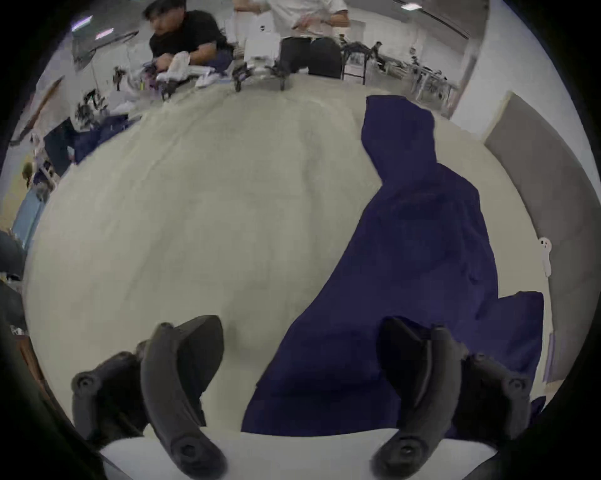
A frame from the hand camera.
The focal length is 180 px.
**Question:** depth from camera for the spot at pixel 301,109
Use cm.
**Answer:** 30.2 cm

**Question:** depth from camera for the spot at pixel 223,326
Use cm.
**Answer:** 12.2 cm

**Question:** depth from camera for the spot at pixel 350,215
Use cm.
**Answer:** 18.2 cm

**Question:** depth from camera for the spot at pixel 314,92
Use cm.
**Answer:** 38.0 cm

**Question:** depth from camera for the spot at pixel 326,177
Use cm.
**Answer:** 20.6 cm

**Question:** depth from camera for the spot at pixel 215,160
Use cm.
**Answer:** 21.0 cm

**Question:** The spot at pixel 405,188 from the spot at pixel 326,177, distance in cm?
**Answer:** 9.5 cm

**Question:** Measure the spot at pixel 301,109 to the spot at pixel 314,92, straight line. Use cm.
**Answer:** 16.6 cm

